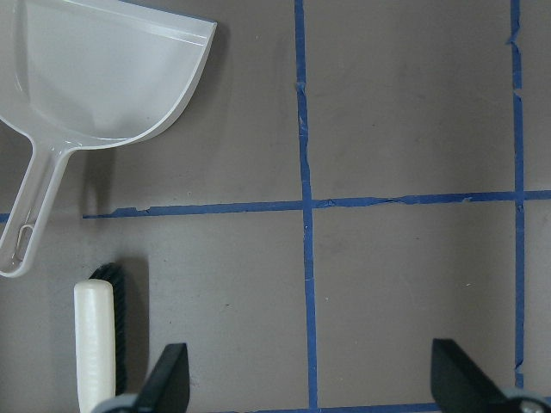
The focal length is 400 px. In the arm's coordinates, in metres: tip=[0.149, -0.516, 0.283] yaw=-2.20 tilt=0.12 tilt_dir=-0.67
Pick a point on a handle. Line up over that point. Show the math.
Handle: at (26, 225)
Spot straight below the gripper: (288, 260)
Error right in the picture ≈ -0.242 m
Error up in the picture ≈ 0.048 m
Picture right, in the arm's axes = (cos(yaw), sin(yaw)) = (cos(-2.20), sin(-2.20)) = (-0.589, -0.808)
Picture up, in the arm's axes = (-sin(yaw), cos(yaw)) = (0.808, -0.589)
Move = error right * picture right + error up * picture up = -0.242 * (-0.589, -0.808) + 0.048 * (0.808, -0.589) = (0.181, 0.167) m
New position = tip + move = (0.149, -0.516) + (0.181, 0.167) = (0.330, -0.349) m
Length of the move = sqrt(0.181^2 + 0.167^2) = 0.246 m
Lined up to begin with (within 0.02 m)? 0.246 >= 0.02, so no
